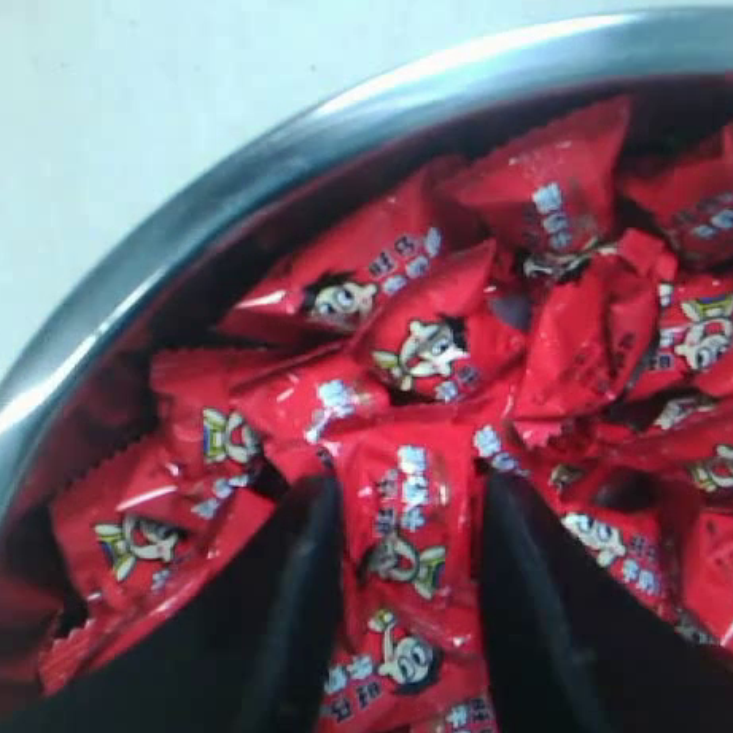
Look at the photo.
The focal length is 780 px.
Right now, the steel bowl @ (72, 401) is 5.3 centimetres from the gripper tips.
